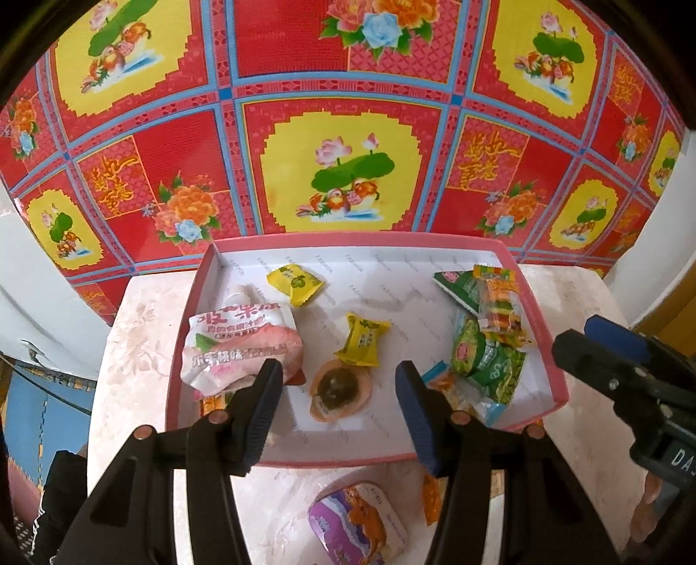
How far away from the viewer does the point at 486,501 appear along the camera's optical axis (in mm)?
41

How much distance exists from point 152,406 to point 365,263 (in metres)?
0.219

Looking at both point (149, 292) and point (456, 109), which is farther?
point (149, 292)

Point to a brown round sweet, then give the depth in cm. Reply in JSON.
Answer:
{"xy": [339, 389], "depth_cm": 16.5}

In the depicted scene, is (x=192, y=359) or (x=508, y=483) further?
(x=192, y=359)

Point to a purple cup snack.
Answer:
(357, 525)

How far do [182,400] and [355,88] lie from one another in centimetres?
22.5

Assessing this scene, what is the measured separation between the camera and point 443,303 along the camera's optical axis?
0.219 meters

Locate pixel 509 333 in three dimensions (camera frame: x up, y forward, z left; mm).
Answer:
(-27, 162, -125)

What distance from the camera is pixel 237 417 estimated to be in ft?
0.254

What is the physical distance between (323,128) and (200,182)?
97mm

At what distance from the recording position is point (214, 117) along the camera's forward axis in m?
0.127

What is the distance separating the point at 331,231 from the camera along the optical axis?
0.722 feet

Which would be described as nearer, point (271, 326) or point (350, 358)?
point (271, 326)

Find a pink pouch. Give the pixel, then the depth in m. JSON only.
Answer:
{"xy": [244, 343], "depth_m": 0.140}

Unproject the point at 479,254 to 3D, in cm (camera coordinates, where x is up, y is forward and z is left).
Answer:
(4.3, 24.3, -14.6)

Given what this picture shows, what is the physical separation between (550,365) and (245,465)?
0.223 meters

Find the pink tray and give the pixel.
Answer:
(561, 383)

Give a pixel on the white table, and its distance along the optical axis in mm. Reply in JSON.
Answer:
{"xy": [130, 347], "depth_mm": 178}

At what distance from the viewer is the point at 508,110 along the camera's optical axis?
0.418 ft

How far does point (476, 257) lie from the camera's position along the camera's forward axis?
0.807 feet

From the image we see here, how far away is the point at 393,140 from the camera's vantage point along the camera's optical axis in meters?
0.156
